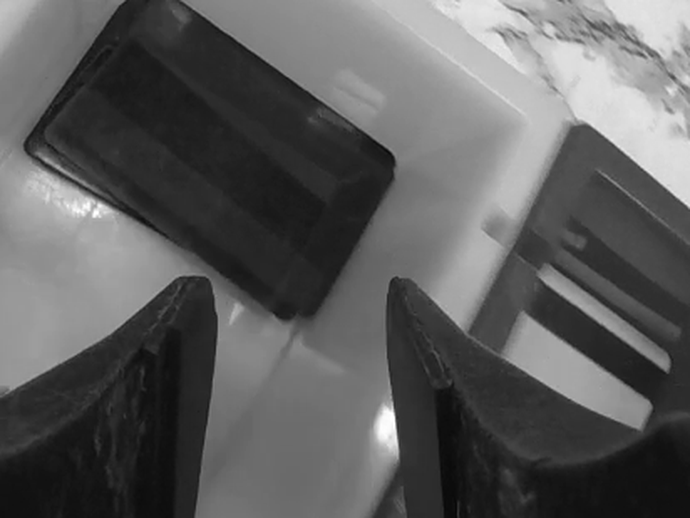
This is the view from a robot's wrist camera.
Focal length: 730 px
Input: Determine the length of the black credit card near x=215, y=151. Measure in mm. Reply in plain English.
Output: The longest measurement of the black credit card near x=215, y=151 is around 94 millimetres.
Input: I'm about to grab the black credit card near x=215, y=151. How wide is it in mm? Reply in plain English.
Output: For the black credit card near x=215, y=151, the width is 57 millimetres.
